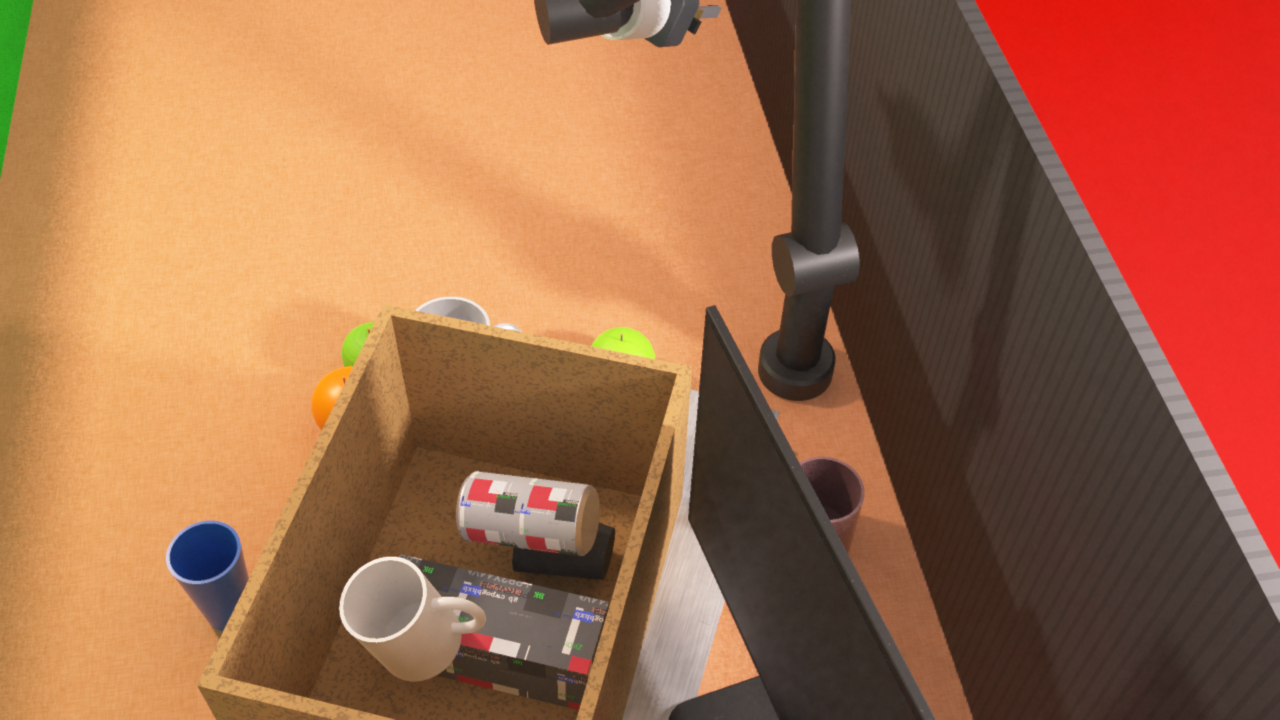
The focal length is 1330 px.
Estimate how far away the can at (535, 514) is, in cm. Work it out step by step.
True size ≈ 13.1 cm
Edge pixels: (457, 505), (598, 522)
Apparent size = √((598 − 457)² + (522 − 505)²) = 142 px
Depth = focal length × true size / apparent size = 1330 × 13.1 / 142 = 122.7 cm
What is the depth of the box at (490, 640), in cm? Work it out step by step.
True size ≈ 10.2 cm
Edge pixels: (480, 685), (504, 578)
Apparent size = √((504 − 480)² + (685 − 578)²) = 110 px
Depth = focal length × true size / apparent size = 1330 × 10.2 / 110 = 123.3 cm
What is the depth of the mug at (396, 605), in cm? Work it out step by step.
True size ≈ 11.4 cm
Edge pixels: (357, 571), (454, 656)
Apparent size = √((454 − 357)² + (656 − 571)²) = 129 px
Depth = focal length × true size / apparent size = 1330 × 11.4 / 129 = 117.5 cm
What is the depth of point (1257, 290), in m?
2.56
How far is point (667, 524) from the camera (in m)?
1.29
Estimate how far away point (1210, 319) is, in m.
2.51
